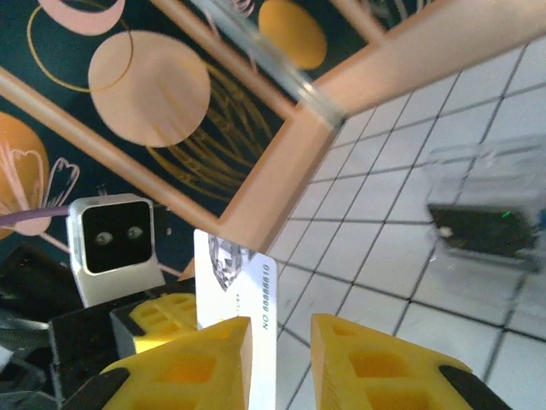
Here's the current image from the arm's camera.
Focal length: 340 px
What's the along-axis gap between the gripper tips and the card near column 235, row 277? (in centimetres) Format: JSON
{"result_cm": 3.7}

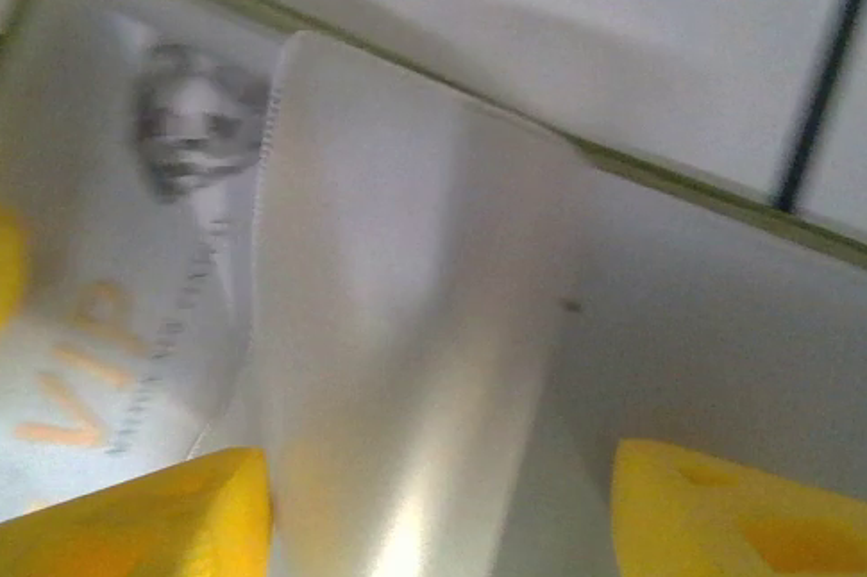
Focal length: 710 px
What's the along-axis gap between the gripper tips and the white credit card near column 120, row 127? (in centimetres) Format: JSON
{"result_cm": 3.2}

